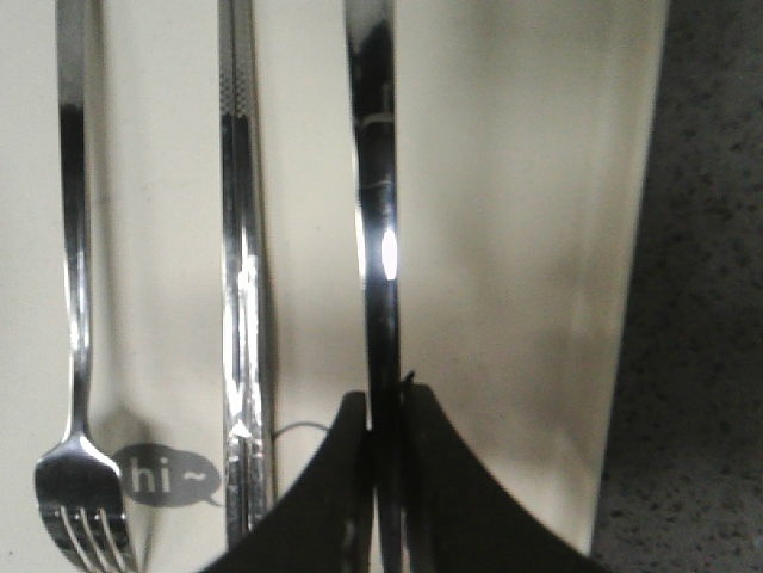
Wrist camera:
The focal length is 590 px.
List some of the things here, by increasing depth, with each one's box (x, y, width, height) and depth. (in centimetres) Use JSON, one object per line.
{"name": "silver metal chopstick", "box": [345, 0, 59, 573], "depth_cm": 9.0}
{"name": "silver fork", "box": [35, 0, 102, 573], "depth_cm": 15.6}
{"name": "silver metal chopstick", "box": [218, 0, 56, 546], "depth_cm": 16.0}

